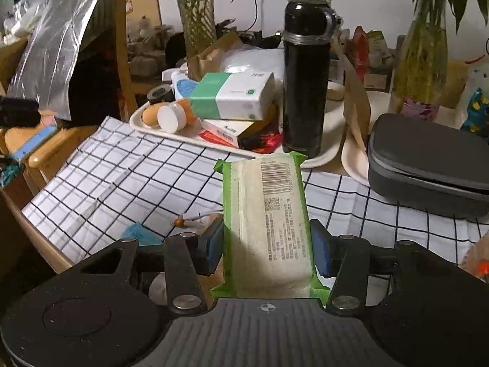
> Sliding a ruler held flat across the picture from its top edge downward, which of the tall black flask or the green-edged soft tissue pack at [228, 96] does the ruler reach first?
the tall black flask
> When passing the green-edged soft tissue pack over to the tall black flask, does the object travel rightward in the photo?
yes
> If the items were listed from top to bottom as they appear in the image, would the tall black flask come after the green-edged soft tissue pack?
no
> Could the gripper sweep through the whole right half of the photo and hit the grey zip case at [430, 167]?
yes
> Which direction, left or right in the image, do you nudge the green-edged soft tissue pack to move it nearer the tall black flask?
right
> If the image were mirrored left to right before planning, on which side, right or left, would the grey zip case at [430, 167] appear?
left
